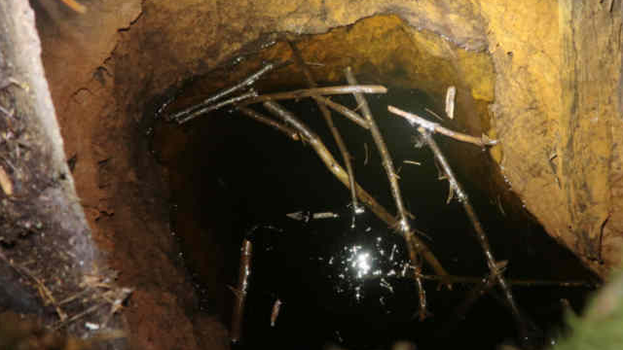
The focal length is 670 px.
Estimate, in the real 3D scene, the distance from the thin stick at (394,190) to the hole in the ground at (357,253). Give it in cm. Tell me briefly.
=> approx 6.0 centimeters
Report the depth value at the thin stick at (394,190). Give it in cm. Tell me briefly.
=> 46.5 centimeters, roughly.
What's the z-distance of the hole in the ground from the camera, in cm? Tell me briefly.
=> 49.1 centimeters or so.
Tell me the actual length of the thin stick at (394,190). Give it in cm. Tell me briefly.
=> close to 17.9 centimeters
